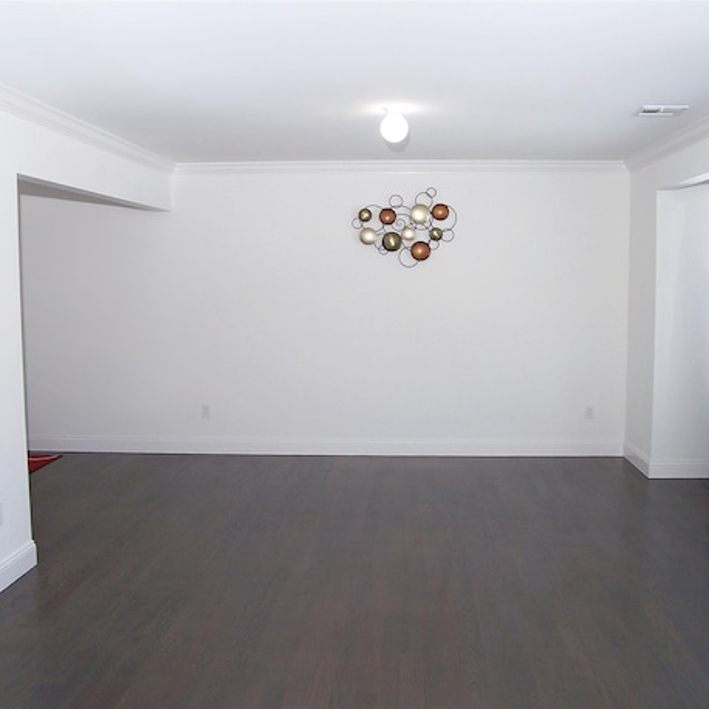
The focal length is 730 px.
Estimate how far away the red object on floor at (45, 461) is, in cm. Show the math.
Opposite edges: (29, 472), (61, 455)
Actual size: about 29.7 cm
Size in the image = sqrt((61 - 29)^2 + (472 - 455)^2) = 36 px
Depth = focal length * actual size / size in the image = 730 * 29.7 / 36 = 602.2 cm
